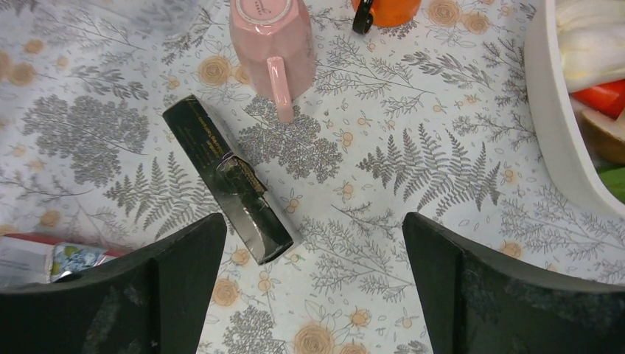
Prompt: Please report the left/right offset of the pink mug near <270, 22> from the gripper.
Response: Left by 3.8 centimetres

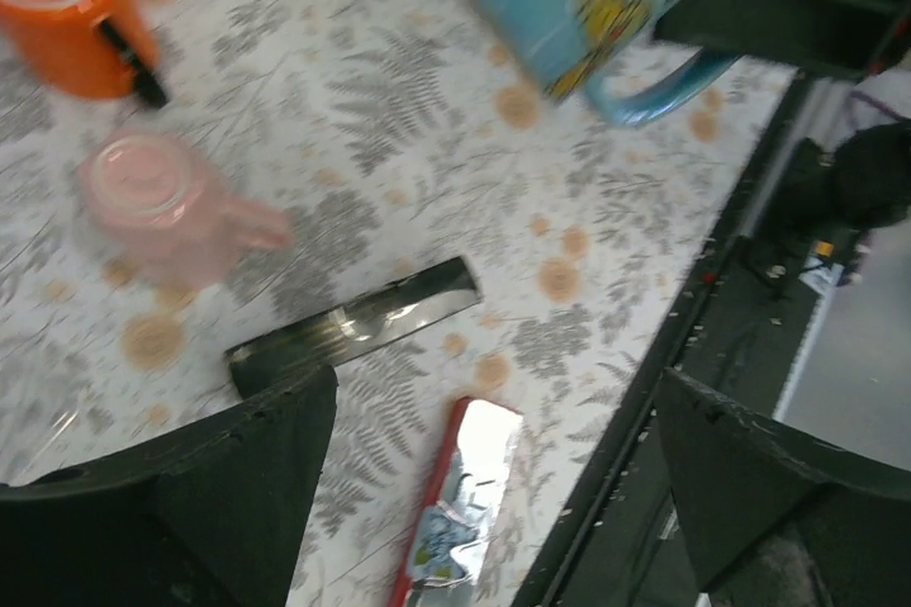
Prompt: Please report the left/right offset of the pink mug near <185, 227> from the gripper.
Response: Left by 18.1 centimetres

